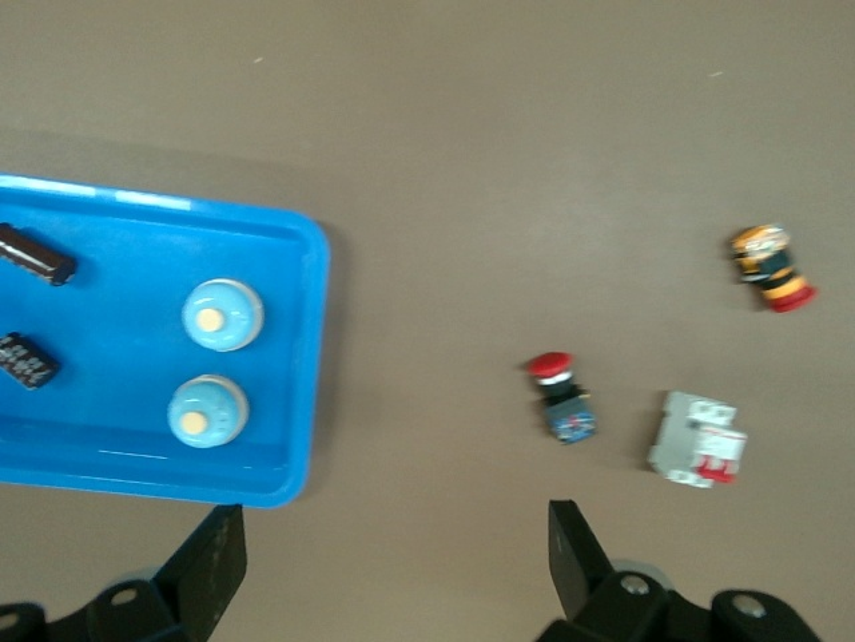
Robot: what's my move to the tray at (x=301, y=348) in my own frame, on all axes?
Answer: To get to the tray: 0.098 m left, 0.005 m up and 0.284 m forward.
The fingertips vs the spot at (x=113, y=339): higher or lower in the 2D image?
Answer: In the 2D image, the fingertips appear lower than the spot at (x=113, y=339).
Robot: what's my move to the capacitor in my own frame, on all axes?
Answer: To get to the capacitor: 0.317 m left, 0.084 m up and 0.277 m forward.
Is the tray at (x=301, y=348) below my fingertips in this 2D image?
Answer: No.
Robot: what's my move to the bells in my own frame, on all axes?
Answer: To get to the bells: 0.156 m left, 0.036 m up and 0.265 m forward.
